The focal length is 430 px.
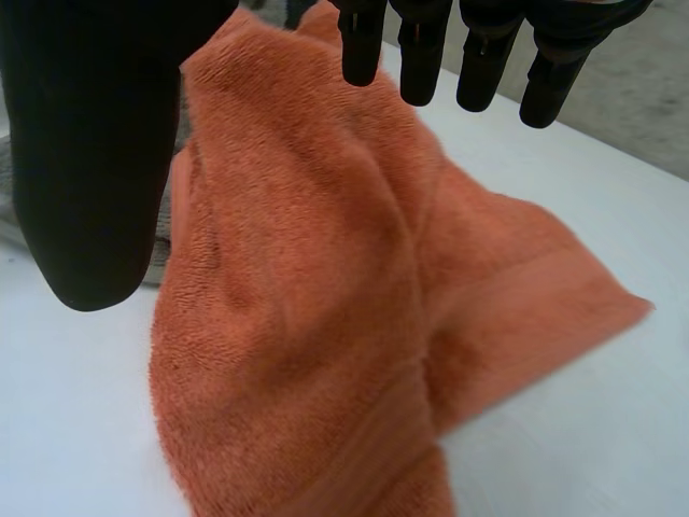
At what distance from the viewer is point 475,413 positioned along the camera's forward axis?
0.849 feet

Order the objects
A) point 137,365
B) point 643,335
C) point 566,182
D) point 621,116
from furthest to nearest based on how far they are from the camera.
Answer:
point 621,116 > point 566,182 > point 643,335 > point 137,365

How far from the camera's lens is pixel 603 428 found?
0.858 ft

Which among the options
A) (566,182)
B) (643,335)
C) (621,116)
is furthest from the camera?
(621,116)

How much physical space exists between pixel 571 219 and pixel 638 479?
24.5 cm

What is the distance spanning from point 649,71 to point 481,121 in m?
0.22

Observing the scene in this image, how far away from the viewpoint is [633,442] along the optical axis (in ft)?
0.85

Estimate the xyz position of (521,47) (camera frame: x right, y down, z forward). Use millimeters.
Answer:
(272, -312, 633)

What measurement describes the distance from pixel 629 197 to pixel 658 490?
344mm

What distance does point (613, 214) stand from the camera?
443 mm

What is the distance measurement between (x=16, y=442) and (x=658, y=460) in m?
0.36

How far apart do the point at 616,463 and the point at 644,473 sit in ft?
0.05

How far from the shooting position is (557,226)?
39.0 cm

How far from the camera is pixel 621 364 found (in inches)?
11.53

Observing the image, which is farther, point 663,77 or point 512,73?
point 512,73

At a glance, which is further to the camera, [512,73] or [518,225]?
[512,73]

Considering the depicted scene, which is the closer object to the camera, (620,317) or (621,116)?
(620,317)

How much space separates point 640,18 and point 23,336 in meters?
0.72

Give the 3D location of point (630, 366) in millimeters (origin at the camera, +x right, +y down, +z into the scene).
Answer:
(202, 78, 293)

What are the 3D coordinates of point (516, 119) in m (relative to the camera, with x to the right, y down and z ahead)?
(0.249, -0.193, 0.599)

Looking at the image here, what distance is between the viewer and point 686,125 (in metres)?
0.54

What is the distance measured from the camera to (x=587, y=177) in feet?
1.64

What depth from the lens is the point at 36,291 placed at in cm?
26.9
